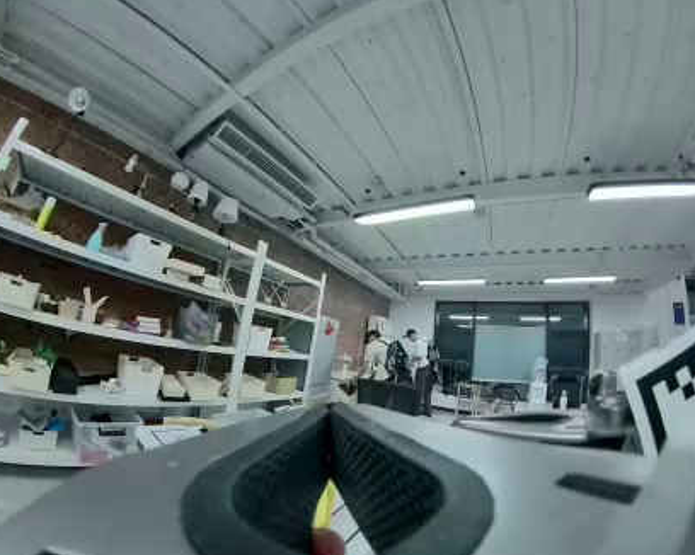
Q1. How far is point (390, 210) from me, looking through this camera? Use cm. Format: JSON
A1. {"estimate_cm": 253}

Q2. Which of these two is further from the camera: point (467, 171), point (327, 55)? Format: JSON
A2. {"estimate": "point (467, 171)"}

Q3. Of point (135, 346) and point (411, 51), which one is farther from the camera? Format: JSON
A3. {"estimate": "point (135, 346)"}

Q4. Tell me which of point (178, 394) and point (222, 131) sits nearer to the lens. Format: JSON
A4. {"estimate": "point (178, 394)"}

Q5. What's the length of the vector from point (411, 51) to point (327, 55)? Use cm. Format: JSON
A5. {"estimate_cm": 55}

